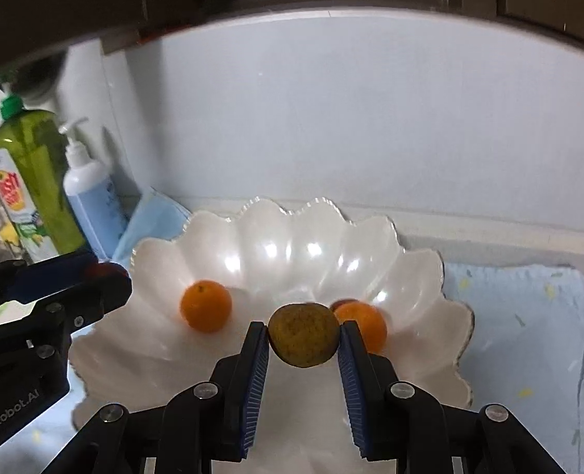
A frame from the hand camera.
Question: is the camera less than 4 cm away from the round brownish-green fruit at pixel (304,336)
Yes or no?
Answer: no

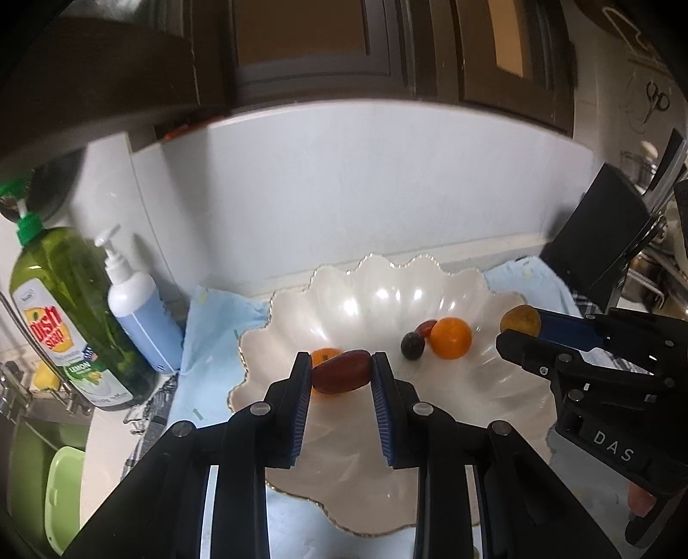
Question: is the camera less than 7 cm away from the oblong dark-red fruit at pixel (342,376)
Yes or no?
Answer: no

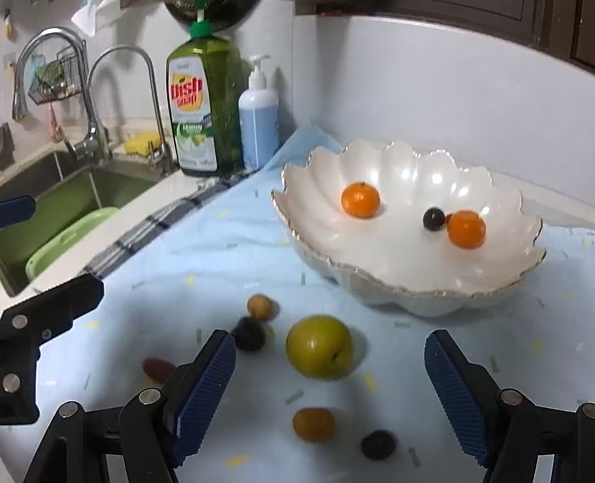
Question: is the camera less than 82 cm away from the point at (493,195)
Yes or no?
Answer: yes

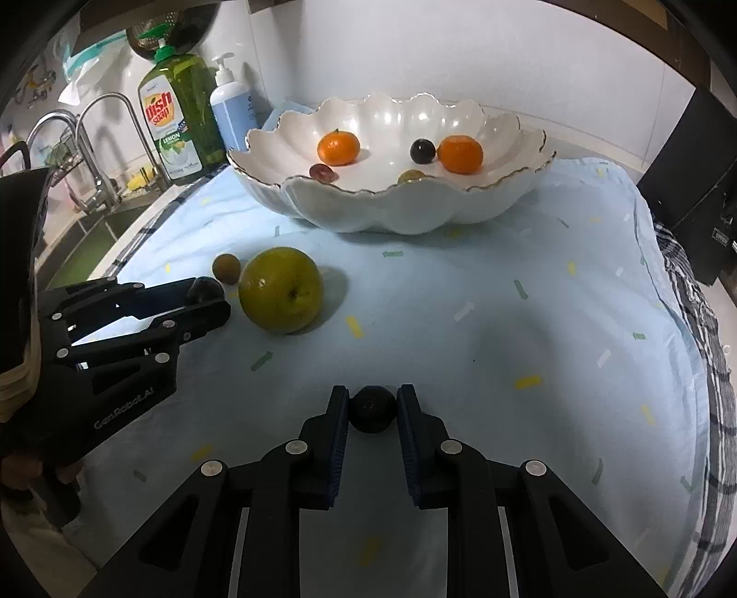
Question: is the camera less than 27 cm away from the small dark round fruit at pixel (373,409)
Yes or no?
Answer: yes

